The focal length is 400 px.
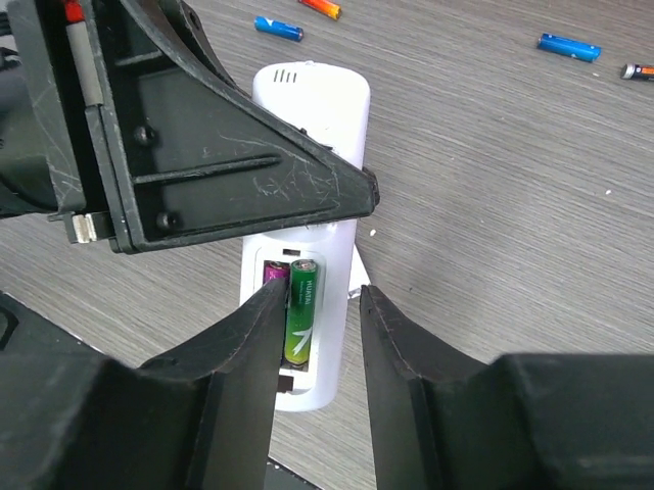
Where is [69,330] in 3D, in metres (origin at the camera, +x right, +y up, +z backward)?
(-0.223, -0.074, -0.341)

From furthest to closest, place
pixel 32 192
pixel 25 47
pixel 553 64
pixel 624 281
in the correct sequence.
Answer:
pixel 553 64 → pixel 624 281 → pixel 32 192 → pixel 25 47

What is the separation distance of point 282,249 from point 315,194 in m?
0.03

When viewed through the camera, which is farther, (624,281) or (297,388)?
(624,281)

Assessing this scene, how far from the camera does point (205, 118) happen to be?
0.449ft

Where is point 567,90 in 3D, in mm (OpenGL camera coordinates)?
(181, 117, -299)

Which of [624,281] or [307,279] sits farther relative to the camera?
[624,281]

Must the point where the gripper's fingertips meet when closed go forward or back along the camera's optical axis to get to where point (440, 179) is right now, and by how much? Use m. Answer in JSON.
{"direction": "forward", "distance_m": 0.157}

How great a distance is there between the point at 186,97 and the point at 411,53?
24.3cm

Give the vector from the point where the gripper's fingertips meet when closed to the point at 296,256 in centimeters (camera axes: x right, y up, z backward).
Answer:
(-0.9, 1.3, -0.3)

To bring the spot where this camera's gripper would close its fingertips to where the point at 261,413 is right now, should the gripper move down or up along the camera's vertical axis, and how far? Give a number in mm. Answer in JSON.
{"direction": "down", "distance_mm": 26}

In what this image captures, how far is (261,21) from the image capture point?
335 mm

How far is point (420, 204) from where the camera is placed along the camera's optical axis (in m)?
0.31

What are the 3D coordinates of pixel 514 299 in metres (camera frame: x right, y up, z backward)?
(0.135, -0.040, -0.288)

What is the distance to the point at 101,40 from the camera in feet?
0.40

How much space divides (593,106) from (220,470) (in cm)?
34.3

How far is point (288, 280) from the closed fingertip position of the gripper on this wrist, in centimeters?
1.4

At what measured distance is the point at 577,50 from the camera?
294 mm

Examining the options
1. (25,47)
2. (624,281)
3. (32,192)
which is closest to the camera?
(25,47)

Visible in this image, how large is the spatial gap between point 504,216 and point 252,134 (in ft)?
0.73

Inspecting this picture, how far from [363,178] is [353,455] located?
23.8cm

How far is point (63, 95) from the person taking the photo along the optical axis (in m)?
0.12

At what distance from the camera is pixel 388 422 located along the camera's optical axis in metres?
0.08

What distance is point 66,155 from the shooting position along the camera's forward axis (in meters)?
0.13

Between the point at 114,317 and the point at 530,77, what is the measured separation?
38.8 cm

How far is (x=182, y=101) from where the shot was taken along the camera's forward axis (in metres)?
0.14

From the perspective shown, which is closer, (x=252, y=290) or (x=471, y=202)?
(x=252, y=290)
